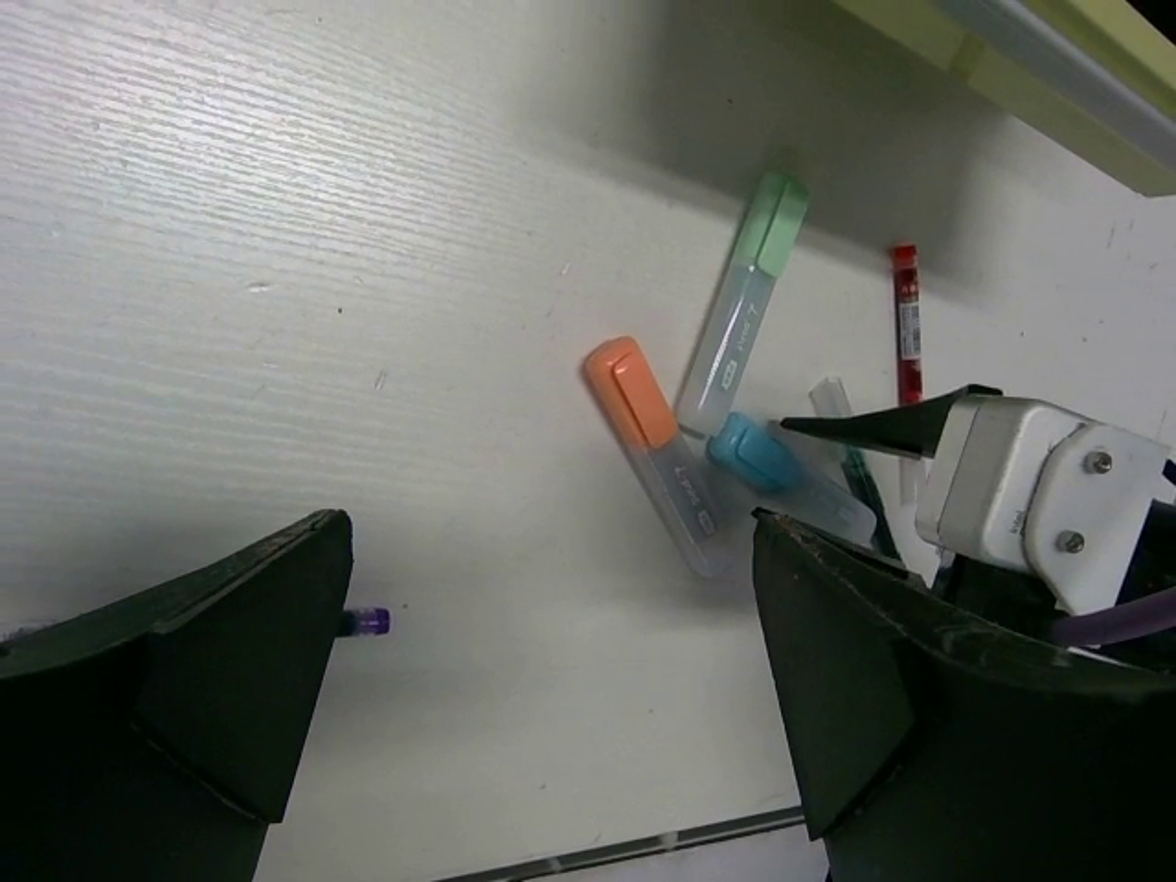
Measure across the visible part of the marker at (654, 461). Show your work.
Real size ≈ 2.3 cm
Opposite edges: (637, 471), (685, 446)
Size in pixels = √((685 - 637)² + (471 - 446)²) = 54 px
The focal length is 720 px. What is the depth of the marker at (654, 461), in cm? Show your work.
Depth = focal length · real size / size in pixels = 720 · 2.3 / 54 = 30.7 cm
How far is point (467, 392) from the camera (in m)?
0.267
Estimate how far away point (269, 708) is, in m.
0.111
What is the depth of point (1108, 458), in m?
0.176
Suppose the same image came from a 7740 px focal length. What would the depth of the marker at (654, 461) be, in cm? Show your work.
Depth = focal length · real size / size in pixels = 7740 · 2.3 / 54 = 329.7 cm
